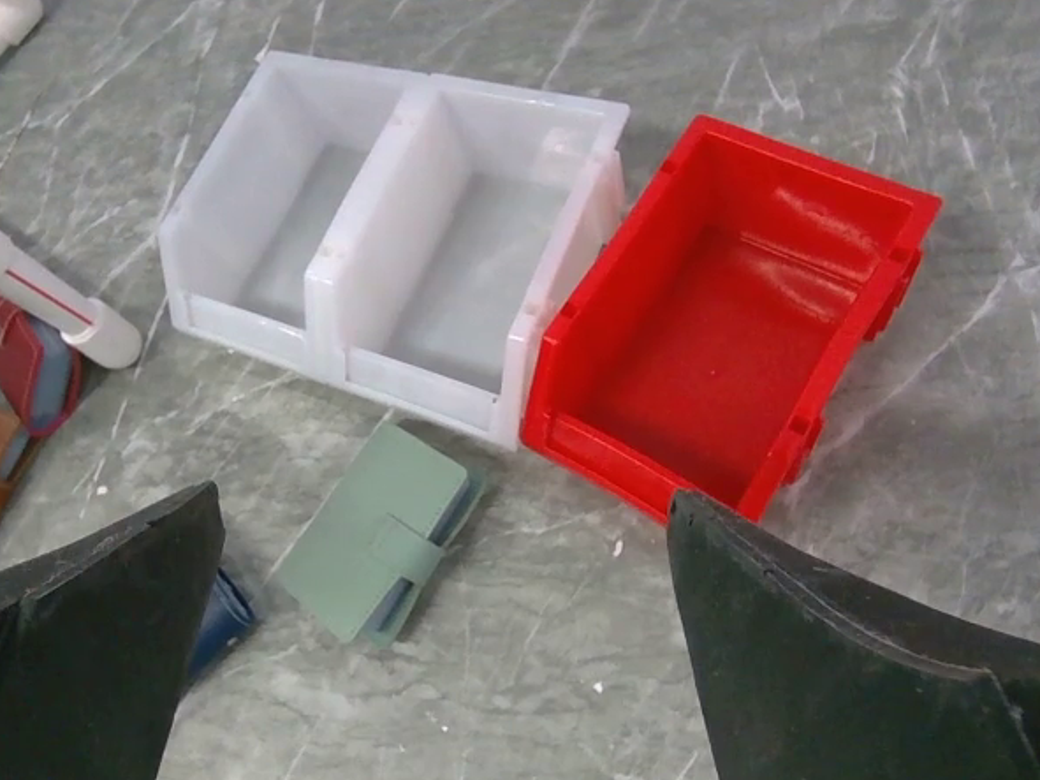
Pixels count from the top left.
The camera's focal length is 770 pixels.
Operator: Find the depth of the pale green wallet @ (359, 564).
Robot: Close to 38.9 cm.
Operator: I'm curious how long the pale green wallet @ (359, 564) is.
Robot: My estimate is 10.5 cm.
